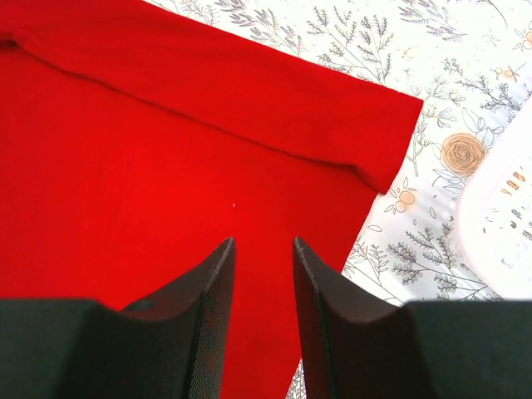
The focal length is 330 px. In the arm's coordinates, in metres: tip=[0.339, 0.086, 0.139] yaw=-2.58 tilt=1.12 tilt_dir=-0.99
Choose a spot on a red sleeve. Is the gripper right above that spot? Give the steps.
Red sleeve: pixel (264, 96)
Going straight down, the gripper lands at: (271, 263)
Offset right in the picture ≈ -0.005 m
Offset up in the picture ≈ 0.151 m
Picture right, in the arm's axes = (cos(yaw), sin(yaw)) = (cos(-2.58), sin(-2.58)) = (-0.846, -0.533)
Picture up, in the arm's axes = (-sin(yaw), cos(yaw)) = (0.533, -0.846)
Move = offset right × picture right + offset up × picture up = -0.005 × (-0.846, -0.533) + 0.151 × (0.533, -0.846) = (0.085, -0.125) m
Target = tip + move = (0.339, 0.086) + (0.085, -0.125) = (0.424, -0.039) m
Distance to move = √(0.085² + (-0.125)²) = 0.151 m
Lined up (within 0.02 m)? 0.151 ≥ 0.02, so no
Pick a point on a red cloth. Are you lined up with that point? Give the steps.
Red cloth: pixel (161, 135)
Going straight down, the gripper lands at: (271, 263)
Offset right in the picture ≈ -0.100 m
Offset up in the picture ≈ 0.116 m
Picture right, in the arm's axes = (cos(yaw), sin(yaw)) = (cos(-2.58), sin(-2.58)) = (-0.846, -0.533)
Picture up, in the arm's axes = (-sin(yaw), cos(yaw)) = (0.533, -0.846)
Move = offset right × picture right + offset up × picture up = -0.100 × (-0.846, -0.533) + 0.116 × (0.533, -0.846) = (0.146, -0.045) m
Target = tip + move = (0.339, 0.086) + (0.146, -0.045) = (0.485, 0.041) m
Distance to move = √(0.146² + (-0.045)²) = 0.153 m
Lined up (within 0.02 m)? 0.153 ≥ 0.02, so no
